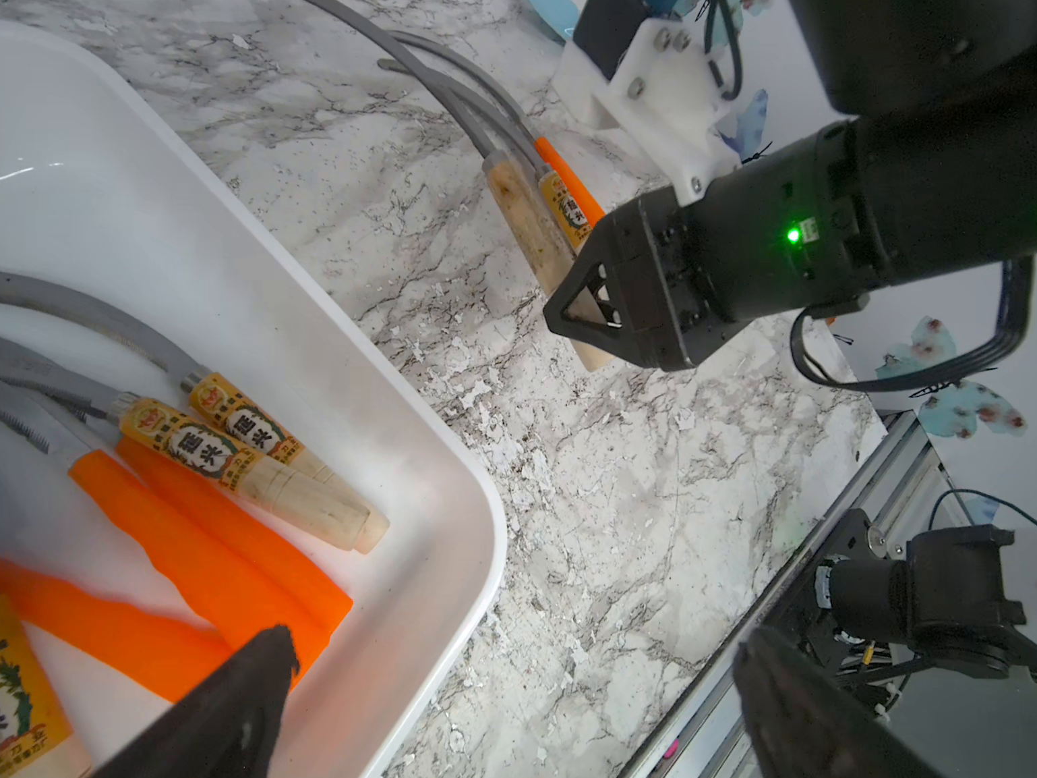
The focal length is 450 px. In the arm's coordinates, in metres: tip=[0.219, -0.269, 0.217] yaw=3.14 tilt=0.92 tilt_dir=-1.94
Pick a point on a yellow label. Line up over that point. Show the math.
Yellow label: pixel (220, 403)
Spot straight below the gripper: (358, 600)
Error right in the picture ≈ -0.087 m
Error up in the picture ≈ 0.095 m
Picture right, in the arm's axes = (cos(yaw), sin(yaw)) = (cos(3.14), sin(3.14)) = (-1.000, 0.002)
Picture up, in the arm's axes = (-sin(yaw), cos(yaw)) = (-0.002, -1.000)
Move = error right · picture right + error up · picture up = -0.087 · (-1.000, 0.002) + 0.095 · (-0.002, -1.000) = (0.087, -0.095) m
New position = tip + move = (0.219, -0.269) + (0.087, -0.095) = (0.306, -0.364) m
Length of the move = √(0.087² + (-0.095)²) = 0.129 m
Lined up before moving (within 0.02 m)? 0.129 ≥ 0.02, so no
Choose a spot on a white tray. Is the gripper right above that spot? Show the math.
White tray: pixel (22, 167)
Spot straight below the gripper: (358, 600)
Error right in the picture ≈ -0.209 m
Error up in the picture ≈ 0.215 m
Picture right, in the arm's axes = (cos(yaw), sin(yaw)) = (cos(3.14), sin(3.14)) = (-1.000, 0.002)
Picture up, in the arm's axes = (-sin(yaw), cos(yaw)) = (-0.002, -1.000)
Move = error right · picture right + error up · picture up = -0.209 · (-1.000, 0.002) + 0.215 · (-0.002, -1.000) = (0.209, -0.215) m
New position = tip + move = (0.219, -0.269) + (0.209, -0.215) = (0.428, -0.484) m
Length of the move = √(0.209² + (-0.215)²) = 0.300 m
Lined up (within 0.02 m)? 0.300 ≥ 0.02, so no
